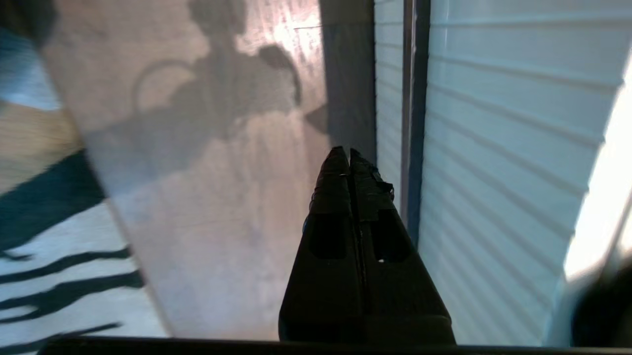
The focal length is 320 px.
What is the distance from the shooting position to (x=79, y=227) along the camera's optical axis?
0.550 m

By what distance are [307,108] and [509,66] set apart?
0.385 metres

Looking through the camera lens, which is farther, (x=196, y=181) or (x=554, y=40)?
(x=196, y=181)

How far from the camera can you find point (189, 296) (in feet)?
2.129

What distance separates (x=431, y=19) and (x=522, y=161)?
0.419 ft

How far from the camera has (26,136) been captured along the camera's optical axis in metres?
0.479

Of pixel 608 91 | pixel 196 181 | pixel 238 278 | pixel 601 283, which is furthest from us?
pixel 238 278

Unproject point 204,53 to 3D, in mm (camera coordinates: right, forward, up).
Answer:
(-165, 470, 186)

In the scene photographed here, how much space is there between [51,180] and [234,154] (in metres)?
0.294

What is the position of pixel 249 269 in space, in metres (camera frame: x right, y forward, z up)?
(-0.135, 0.643, -0.183)

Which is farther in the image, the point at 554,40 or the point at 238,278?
the point at 238,278

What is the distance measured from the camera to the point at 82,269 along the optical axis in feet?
1.920

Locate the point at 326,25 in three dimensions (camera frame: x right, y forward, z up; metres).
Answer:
(0.014, 0.475, 0.230)

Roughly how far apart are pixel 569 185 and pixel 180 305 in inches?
27.52

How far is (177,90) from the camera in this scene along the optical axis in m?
0.486

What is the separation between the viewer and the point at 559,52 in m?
0.130

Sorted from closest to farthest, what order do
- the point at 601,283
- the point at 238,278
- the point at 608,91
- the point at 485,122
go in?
the point at 608,91 → the point at 601,283 → the point at 485,122 → the point at 238,278

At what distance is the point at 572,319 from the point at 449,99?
0.478 ft

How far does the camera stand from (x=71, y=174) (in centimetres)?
51.3

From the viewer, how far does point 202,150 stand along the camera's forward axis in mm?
529

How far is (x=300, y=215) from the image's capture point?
1.985 feet

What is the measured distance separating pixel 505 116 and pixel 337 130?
38.6 centimetres

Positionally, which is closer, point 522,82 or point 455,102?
point 522,82
